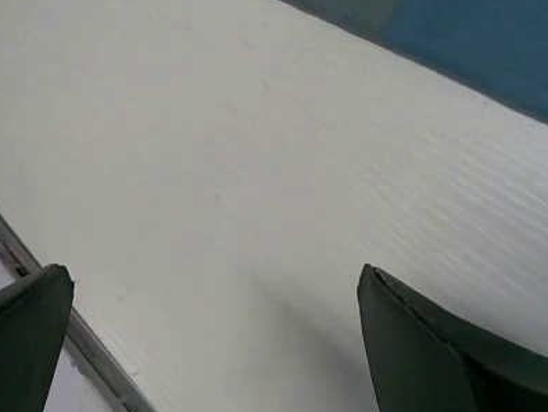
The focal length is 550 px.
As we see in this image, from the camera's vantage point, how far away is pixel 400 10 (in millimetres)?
225

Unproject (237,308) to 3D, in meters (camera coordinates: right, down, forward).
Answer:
(-0.019, 0.053, 0.280)

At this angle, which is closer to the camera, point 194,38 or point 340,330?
point 340,330

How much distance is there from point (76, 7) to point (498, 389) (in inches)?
13.80

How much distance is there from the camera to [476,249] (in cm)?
21.4

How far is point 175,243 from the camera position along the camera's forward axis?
0.304 m

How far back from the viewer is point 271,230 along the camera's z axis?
267mm

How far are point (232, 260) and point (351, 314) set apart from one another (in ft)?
0.231

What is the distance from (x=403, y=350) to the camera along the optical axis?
0.368 feet

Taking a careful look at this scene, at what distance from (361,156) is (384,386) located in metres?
0.131

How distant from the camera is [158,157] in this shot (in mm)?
309

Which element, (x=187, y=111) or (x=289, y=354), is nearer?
(x=289, y=354)

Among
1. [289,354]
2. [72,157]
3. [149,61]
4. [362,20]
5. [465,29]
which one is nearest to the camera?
[465,29]

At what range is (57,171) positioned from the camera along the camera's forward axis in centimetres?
36.5

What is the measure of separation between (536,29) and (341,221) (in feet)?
0.343

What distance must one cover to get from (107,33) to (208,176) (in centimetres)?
12.1

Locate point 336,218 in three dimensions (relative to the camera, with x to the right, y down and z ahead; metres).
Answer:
(0.028, 0.006, 0.247)

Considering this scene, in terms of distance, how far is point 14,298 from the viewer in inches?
4.28

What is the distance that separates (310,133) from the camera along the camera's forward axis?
25.3 centimetres

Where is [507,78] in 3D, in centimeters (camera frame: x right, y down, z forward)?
(8.5, -4.6, 20.4)

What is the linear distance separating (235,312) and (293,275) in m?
0.043

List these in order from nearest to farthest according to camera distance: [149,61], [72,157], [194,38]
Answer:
[194,38] < [149,61] < [72,157]

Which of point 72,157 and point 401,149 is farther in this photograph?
point 72,157
